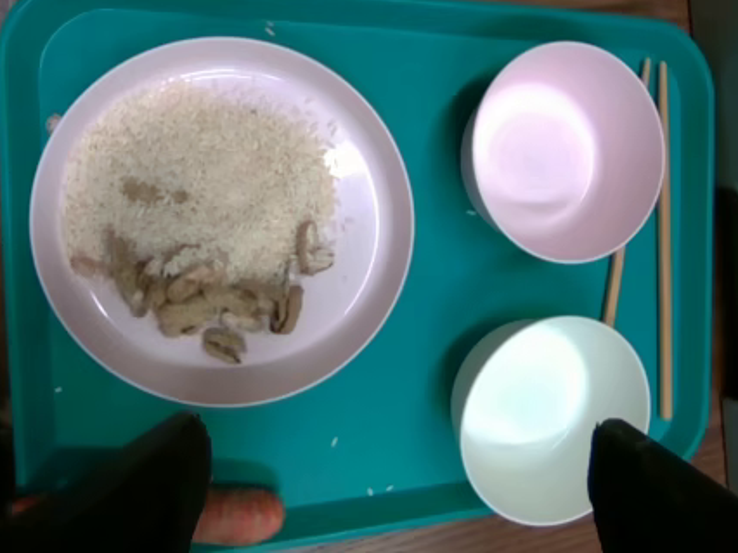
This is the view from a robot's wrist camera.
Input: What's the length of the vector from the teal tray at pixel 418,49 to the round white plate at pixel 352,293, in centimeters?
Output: Close to 14.5 cm.
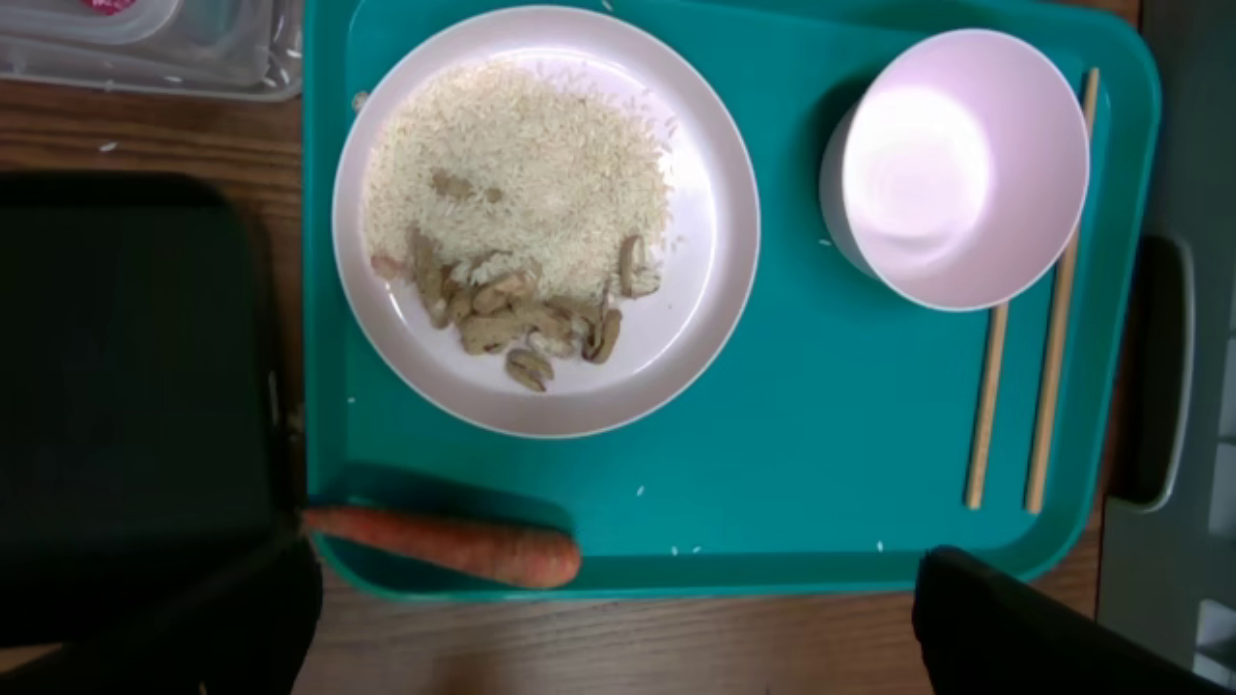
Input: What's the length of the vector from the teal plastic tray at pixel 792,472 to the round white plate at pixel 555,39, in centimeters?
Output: Close to 23.9 cm.
